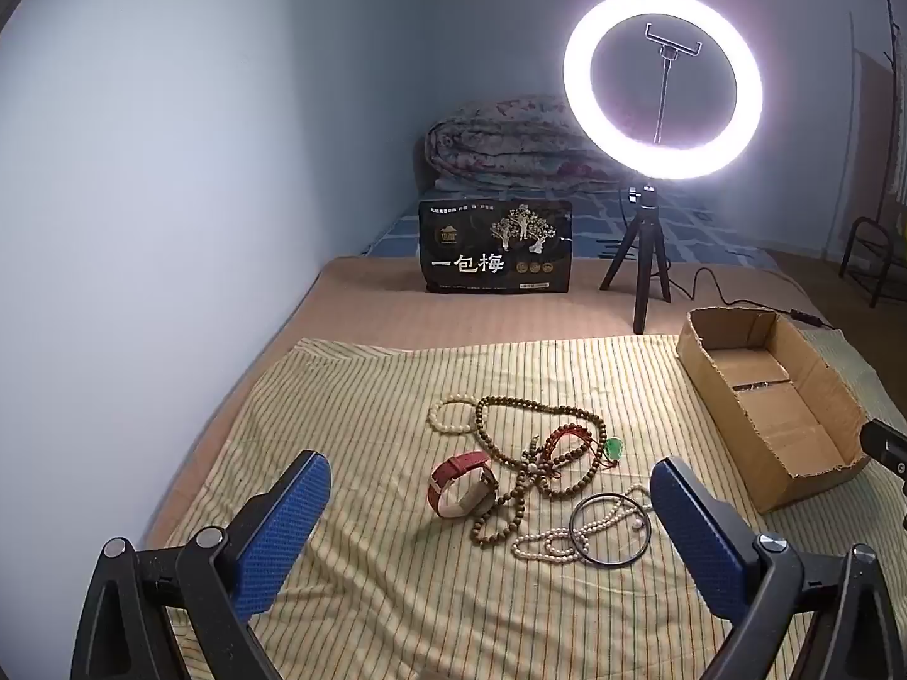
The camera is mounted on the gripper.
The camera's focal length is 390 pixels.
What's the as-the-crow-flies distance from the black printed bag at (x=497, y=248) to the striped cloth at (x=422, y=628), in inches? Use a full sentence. A string stretched from the black printed bag at (x=497, y=248) to the striped cloth at (x=422, y=628) would measure 20.0 in.
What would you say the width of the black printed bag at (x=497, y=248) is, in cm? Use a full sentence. The width of the black printed bag at (x=497, y=248) is 14.6 cm.
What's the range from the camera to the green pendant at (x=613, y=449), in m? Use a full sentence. The camera sees the green pendant at (x=613, y=449) at a depth of 0.351 m.
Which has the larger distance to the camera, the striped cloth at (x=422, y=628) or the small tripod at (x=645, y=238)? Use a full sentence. When the striped cloth at (x=422, y=628) and the small tripod at (x=645, y=238) are compared by camera distance, the farther is the small tripod.
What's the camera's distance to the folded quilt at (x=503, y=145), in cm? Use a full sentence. Measured from the camera, the folded quilt at (x=503, y=145) is 112.7 cm away.
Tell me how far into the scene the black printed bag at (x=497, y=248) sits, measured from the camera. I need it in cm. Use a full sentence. The camera sees the black printed bag at (x=497, y=248) at a depth of 58.2 cm.
